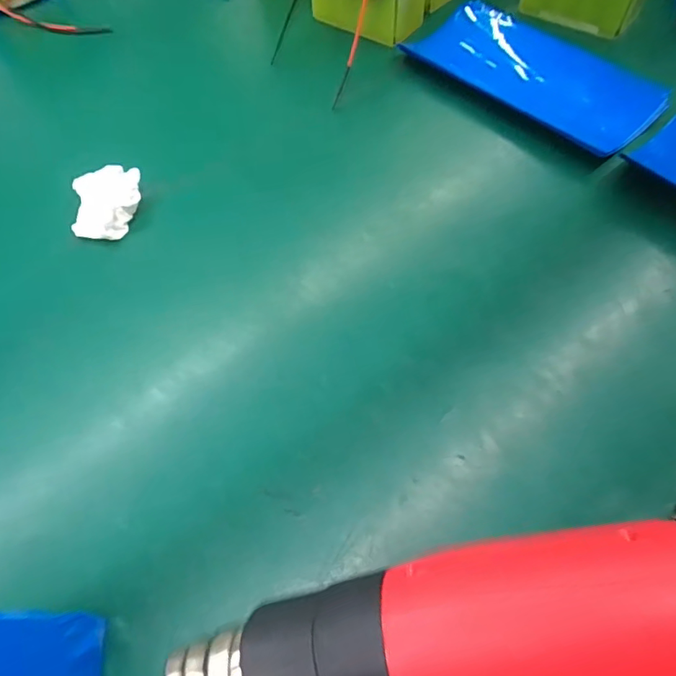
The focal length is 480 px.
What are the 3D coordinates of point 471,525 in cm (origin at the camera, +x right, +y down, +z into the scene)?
(9.4, 13.3, 33.7)

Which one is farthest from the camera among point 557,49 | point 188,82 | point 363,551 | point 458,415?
point 557,49

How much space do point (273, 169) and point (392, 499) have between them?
55.9 centimetres

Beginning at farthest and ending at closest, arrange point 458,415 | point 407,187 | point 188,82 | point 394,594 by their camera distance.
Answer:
point 188,82 → point 407,187 → point 458,415 → point 394,594

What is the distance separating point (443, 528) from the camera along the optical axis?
336mm

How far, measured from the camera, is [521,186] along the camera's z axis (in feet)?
1.697

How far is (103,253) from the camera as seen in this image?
484 mm

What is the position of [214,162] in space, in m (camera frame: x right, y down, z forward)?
(-0.195, -0.276, 0.750)

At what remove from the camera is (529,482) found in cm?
35.1

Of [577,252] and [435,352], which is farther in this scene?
[577,252]

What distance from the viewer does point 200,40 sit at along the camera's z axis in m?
0.726

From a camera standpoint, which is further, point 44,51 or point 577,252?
point 44,51

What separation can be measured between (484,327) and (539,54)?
0.831m

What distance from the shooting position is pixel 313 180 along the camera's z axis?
2.349 ft

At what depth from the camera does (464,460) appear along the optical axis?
0.358 m

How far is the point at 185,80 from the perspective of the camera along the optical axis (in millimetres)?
729

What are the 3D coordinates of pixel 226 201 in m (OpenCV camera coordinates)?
(-0.175, -0.214, 0.748)

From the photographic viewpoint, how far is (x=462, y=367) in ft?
1.313

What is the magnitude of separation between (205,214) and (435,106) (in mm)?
376

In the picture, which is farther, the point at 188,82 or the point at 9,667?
the point at 188,82

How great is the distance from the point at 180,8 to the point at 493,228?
1.954 feet

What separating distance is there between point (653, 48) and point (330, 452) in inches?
28.24

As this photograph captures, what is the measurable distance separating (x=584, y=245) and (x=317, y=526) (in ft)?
1.150
